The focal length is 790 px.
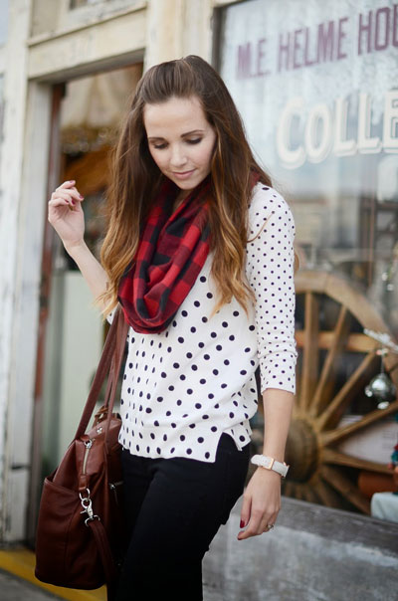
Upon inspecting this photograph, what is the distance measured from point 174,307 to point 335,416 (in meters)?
1.57

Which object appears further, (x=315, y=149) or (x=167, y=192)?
(x=315, y=149)

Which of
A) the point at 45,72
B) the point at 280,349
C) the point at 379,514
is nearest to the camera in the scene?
the point at 280,349

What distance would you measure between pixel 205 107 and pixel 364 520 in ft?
6.13

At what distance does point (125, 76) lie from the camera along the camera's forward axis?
4.45 meters

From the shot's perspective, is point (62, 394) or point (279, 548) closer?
point (279, 548)

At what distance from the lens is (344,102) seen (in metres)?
3.14

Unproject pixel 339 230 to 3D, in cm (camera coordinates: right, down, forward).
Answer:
(57, -28, 319)

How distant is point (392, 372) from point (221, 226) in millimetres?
1414

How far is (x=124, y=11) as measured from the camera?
12.6 ft

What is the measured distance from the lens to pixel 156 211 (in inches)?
77.7

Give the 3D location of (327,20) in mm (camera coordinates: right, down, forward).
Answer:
(520, -1130, 3197)

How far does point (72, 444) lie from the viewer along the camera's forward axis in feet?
6.56

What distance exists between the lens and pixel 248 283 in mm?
1863

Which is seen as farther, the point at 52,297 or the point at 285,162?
the point at 52,297

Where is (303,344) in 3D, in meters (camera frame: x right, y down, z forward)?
(0.44, 0.18, 3.30)

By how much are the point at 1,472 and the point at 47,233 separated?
1.38 m

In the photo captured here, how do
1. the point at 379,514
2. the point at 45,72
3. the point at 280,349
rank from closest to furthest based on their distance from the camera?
the point at 280,349
the point at 379,514
the point at 45,72

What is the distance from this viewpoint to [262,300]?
180cm

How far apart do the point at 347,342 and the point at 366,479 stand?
21.0 inches

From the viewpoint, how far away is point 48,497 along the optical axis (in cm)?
198

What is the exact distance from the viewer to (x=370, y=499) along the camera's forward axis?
305 cm

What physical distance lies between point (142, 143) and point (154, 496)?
87 centimetres
